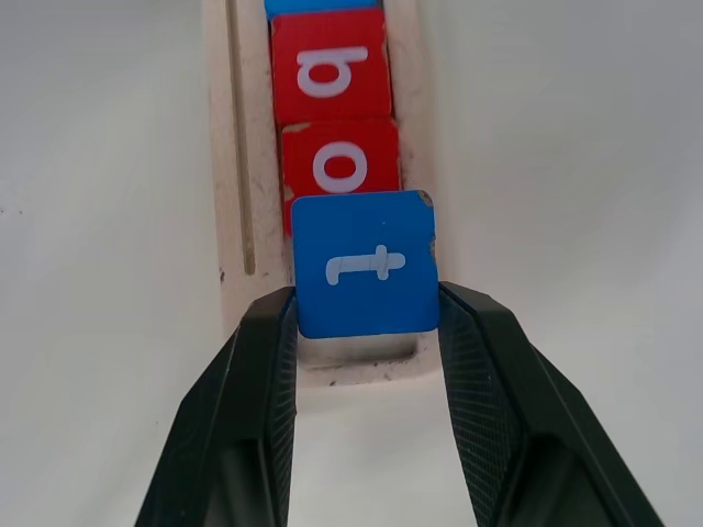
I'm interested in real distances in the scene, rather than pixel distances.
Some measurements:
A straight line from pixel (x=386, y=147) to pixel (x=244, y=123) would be 4.1 cm long.
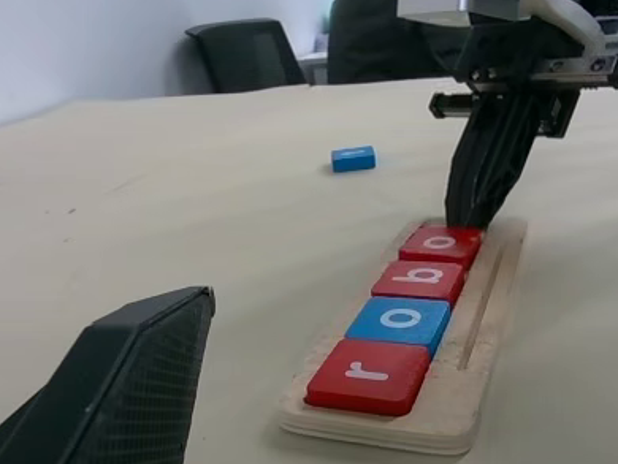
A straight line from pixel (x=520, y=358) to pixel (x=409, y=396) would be 5.5 cm long.
